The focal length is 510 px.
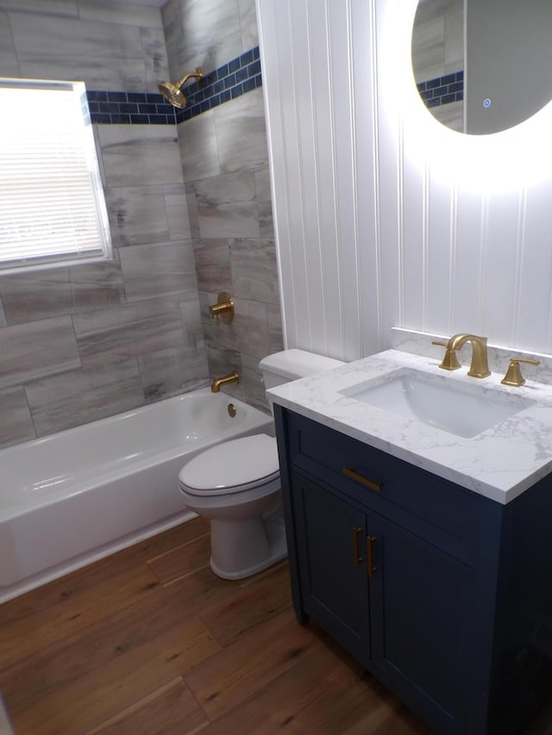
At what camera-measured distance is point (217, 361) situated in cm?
304

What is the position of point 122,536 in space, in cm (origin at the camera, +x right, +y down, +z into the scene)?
(-70, 77, 231)

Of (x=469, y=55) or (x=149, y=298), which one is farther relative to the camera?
(x=149, y=298)

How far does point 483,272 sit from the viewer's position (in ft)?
4.75

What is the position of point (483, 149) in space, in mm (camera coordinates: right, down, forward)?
(557, -586, 1363)

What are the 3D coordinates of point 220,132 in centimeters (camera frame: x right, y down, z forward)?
(-26, -110, 238)

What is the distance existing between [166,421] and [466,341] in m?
2.00

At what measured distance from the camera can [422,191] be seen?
1542 mm

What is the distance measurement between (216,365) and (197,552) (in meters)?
1.18

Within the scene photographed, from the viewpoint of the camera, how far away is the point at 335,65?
170 cm

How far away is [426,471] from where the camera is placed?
1.10 meters

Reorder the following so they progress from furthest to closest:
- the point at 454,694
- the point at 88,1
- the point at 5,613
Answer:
the point at 88,1, the point at 5,613, the point at 454,694

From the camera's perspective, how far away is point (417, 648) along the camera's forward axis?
1.27 metres

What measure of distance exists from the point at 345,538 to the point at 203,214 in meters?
1.94

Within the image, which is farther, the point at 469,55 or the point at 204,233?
the point at 204,233

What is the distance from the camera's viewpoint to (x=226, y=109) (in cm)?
229

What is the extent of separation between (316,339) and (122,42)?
1803 mm

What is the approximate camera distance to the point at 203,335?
10.2ft

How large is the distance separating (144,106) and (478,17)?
73.6 inches

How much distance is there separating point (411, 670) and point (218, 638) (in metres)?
0.74

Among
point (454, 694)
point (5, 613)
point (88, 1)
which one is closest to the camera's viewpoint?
point (454, 694)

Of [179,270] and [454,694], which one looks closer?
[454,694]

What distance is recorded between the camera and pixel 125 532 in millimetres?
2314
